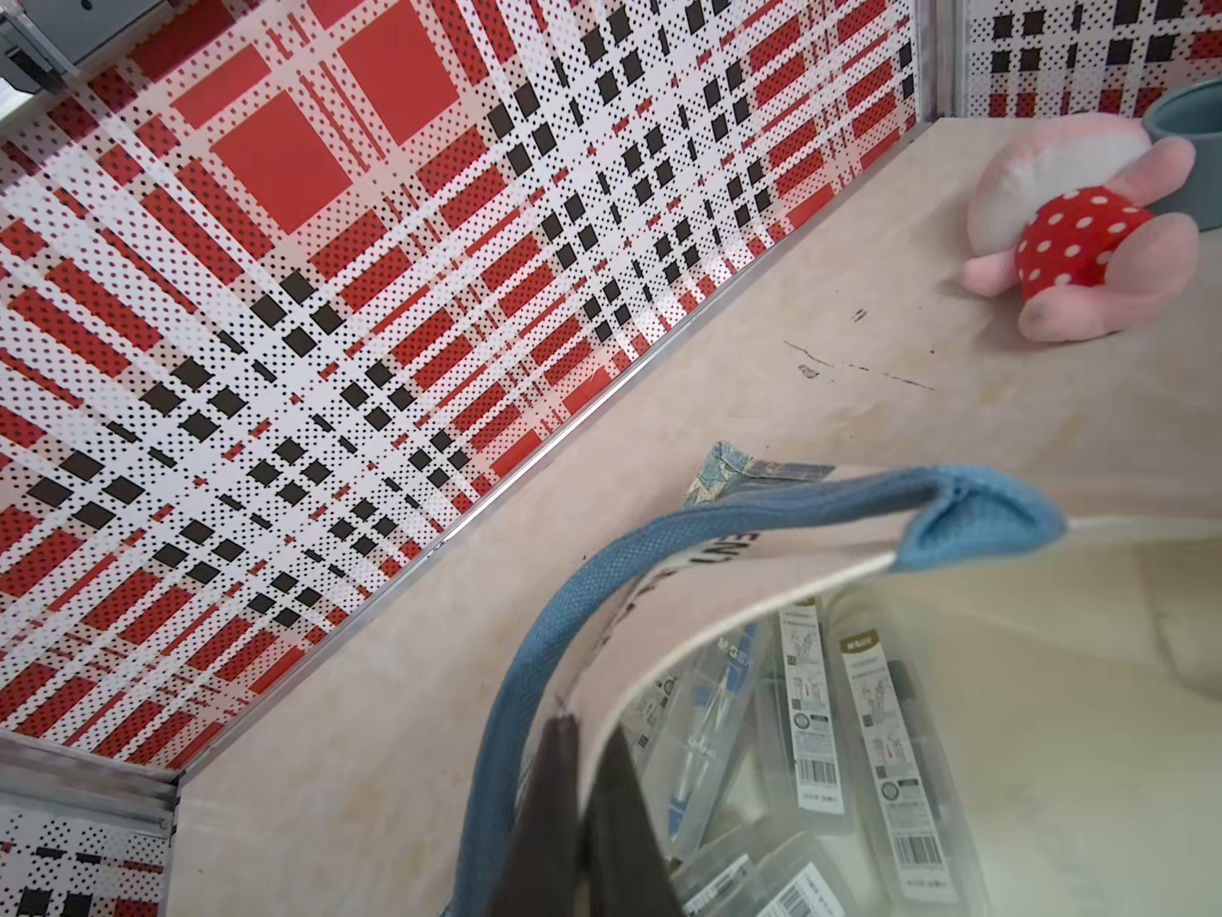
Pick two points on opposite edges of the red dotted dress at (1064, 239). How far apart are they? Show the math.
Physical span ≈ 6.0 cm
Opposite edges: (1035, 217), (1105, 269)
Span in the image = sqrt((1105 - 1035)^2 + (269 - 217)^2) = 87 px
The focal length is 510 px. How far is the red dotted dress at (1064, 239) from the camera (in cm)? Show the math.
Depth = focal length * physical span / span in the image = 510 * 6.0 / 87 = 35.2 cm
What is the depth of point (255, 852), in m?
0.46
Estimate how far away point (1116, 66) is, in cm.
51.9
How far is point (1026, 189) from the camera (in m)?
0.40
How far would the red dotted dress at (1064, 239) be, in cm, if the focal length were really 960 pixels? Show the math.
Depth = focal length * physical span / span in the image = 960 * 6.0 / 87 = 66.2 cm
